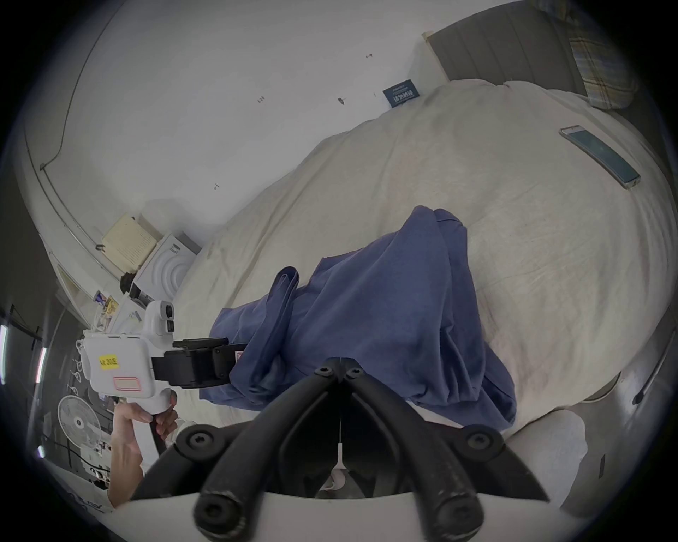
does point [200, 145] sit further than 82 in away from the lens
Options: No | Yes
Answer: No
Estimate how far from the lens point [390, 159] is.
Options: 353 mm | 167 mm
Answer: 353 mm
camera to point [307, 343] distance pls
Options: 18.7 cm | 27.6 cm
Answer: 18.7 cm
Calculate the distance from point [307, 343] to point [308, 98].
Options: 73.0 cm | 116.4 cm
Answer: 116.4 cm
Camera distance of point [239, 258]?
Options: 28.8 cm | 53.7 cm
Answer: 53.7 cm
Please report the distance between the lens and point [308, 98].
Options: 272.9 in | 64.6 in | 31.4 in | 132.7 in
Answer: 31.4 in
